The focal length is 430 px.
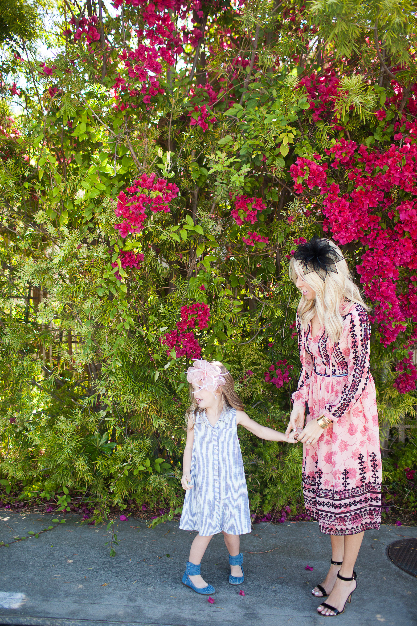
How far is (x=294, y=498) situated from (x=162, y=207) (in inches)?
80.2

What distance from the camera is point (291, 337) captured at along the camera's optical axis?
268 cm

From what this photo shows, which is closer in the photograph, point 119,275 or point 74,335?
point 119,275

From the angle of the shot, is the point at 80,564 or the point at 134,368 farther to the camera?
the point at 134,368

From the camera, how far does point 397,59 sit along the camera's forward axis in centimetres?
227

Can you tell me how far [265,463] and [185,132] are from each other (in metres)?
2.21

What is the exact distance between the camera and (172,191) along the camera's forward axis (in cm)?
236

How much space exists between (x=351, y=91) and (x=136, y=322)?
1.79m

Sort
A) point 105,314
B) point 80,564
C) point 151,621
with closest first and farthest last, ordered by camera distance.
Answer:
point 151,621
point 80,564
point 105,314

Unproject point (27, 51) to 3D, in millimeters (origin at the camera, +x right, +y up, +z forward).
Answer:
(-1229, 1774, 2924)

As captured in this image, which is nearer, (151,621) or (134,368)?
(151,621)

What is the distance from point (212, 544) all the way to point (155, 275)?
5.52 ft

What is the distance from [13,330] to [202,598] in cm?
202

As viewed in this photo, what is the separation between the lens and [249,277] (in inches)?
115

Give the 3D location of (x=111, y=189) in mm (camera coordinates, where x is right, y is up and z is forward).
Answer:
(-566, 723, 2527)

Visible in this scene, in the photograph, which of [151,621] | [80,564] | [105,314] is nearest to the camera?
[151,621]

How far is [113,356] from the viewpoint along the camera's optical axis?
2588mm

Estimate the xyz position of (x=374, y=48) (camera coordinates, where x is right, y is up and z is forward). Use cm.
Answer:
(93, 147, 240)

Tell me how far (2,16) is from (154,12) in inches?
45.0

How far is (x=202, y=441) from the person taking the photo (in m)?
2.13

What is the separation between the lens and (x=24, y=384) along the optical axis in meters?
3.04

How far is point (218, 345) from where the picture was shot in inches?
108

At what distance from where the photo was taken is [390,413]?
284cm
